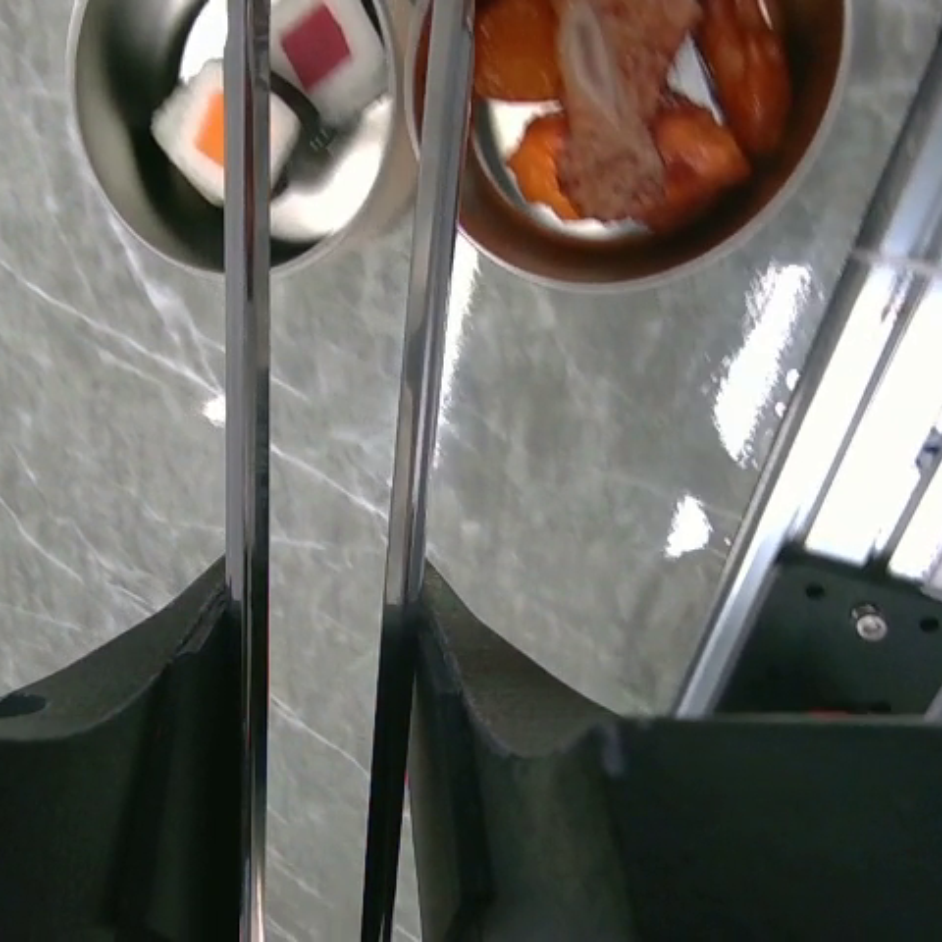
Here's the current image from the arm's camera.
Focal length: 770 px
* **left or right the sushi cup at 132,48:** left
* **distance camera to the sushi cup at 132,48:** 27.3 cm
